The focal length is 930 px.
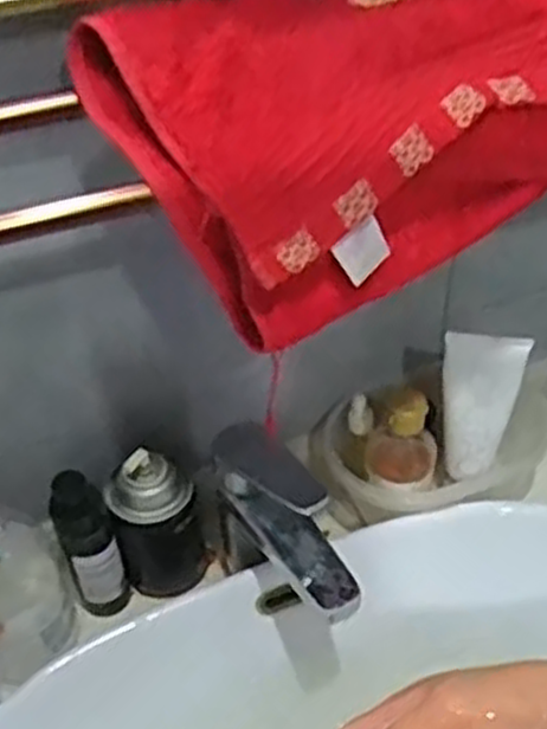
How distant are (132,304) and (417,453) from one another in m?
0.23

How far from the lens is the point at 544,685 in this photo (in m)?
0.37

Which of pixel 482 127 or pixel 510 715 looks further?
pixel 482 127

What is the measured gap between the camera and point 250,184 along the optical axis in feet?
1.44

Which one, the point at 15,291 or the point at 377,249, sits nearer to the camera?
the point at 377,249

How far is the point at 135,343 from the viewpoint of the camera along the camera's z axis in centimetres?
65.9

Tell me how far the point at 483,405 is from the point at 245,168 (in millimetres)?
320

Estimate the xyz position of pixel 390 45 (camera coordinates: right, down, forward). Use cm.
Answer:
(6.0, -15.9, 48.5)

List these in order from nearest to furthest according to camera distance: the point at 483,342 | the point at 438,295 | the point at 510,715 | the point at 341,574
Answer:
the point at 510,715 < the point at 341,574 < the point at 483,342 < the point at 438,295

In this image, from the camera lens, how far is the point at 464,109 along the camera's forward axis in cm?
46.8

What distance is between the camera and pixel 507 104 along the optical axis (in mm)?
476

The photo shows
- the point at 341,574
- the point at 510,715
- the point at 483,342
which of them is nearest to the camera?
the point at 510,715

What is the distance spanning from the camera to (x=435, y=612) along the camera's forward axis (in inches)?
27.53

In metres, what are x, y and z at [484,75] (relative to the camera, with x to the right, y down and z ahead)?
(0.109, -0.147, 0.486)

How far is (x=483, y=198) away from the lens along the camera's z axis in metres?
0.50

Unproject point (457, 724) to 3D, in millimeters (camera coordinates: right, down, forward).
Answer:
(76, 150, 369)

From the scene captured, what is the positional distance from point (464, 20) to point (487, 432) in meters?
0.31

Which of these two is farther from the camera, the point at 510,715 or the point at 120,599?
the point at 120,599

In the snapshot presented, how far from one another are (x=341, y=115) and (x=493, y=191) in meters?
0.10

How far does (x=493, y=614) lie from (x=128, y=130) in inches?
17.66

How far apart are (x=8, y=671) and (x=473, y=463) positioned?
38.1 cm

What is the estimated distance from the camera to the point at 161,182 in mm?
440

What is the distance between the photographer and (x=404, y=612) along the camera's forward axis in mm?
705
